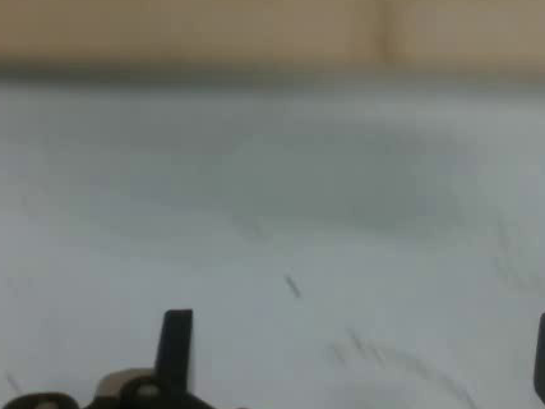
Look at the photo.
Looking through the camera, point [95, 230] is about 26.9 cm away.
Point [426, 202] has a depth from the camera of 27.1 cm.
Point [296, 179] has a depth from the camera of 27.2 cm.
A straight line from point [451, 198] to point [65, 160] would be 13.6 cm long.
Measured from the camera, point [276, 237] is 26.9 cm away.
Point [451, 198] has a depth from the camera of 27.2 cm.
